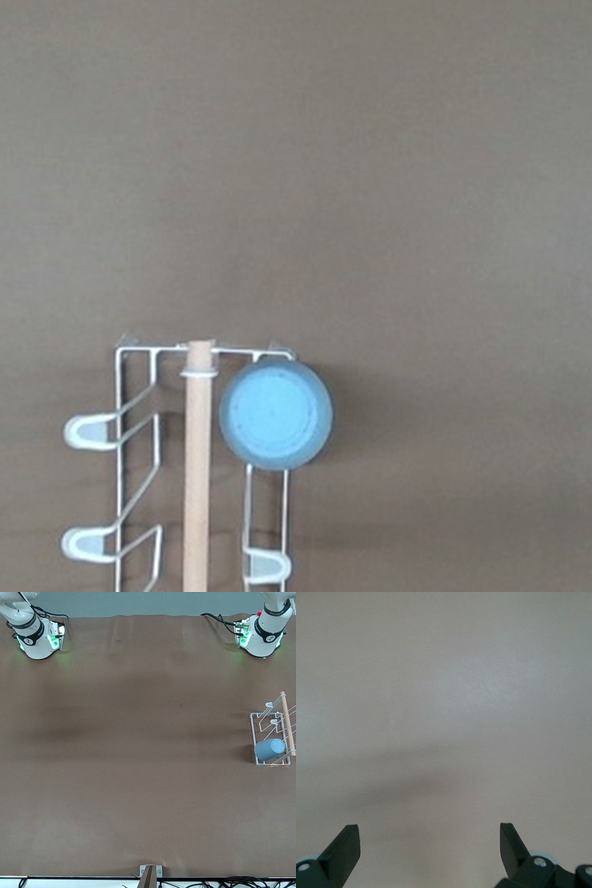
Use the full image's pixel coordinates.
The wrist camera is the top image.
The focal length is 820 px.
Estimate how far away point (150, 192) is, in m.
0.609
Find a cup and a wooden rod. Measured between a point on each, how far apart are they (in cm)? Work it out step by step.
Cup: at (278, 416), depth ≈ 47.0 cm
Wooden rod: at (194, 546), depth ≈ 46.3 cm
Gap in the image plane ≈ 8.8 cm
Depth gap = 47.0 - 46.3 = 0.7 cm
Distance = sqrt(gap in the image plane^2 + depth gap^2) = sqrt(8.8^2 + 0.7^2) = 8.8 cm
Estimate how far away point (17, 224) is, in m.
0.607
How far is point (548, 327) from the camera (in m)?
0.639
